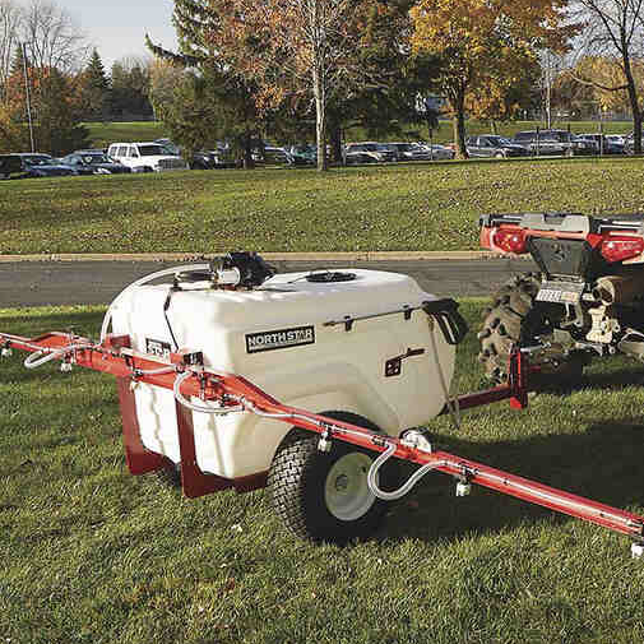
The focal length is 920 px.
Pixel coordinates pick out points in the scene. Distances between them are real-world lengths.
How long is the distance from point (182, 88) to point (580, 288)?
123ft

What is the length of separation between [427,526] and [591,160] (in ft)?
96.3

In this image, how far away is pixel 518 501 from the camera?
484cm

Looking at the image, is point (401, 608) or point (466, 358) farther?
point (466, 358)

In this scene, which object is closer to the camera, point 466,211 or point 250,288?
point 250,288

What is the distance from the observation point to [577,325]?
6.74 m

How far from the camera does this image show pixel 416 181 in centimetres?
2497

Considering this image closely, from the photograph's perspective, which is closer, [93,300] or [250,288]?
[250,288]

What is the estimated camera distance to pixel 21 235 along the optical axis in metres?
19.9

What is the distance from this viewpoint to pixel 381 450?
3786mm

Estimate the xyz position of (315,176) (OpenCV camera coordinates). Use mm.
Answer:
(-194, -4378, 27884)

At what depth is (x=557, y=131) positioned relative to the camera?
69703mm

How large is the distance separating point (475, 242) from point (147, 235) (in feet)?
22.6

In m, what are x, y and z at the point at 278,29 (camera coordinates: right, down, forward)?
(-1.41, -9.45, 30.11)

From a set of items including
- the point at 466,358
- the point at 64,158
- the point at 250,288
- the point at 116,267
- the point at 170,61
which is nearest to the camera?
the point at 250,288

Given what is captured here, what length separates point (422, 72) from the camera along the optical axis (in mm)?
37423

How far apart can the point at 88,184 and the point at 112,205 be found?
17.2 ft

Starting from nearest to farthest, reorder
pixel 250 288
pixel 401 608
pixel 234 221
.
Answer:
pixel 401 608 → pixel 250 288 → pixel 234 221

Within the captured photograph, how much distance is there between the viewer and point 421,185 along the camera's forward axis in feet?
79.5

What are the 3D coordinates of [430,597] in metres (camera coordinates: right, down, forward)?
(0.46, 1.18, 3.89)

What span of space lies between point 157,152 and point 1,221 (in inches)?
1200

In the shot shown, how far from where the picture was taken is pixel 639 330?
22.6 feet

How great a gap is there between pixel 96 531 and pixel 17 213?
1933 cm
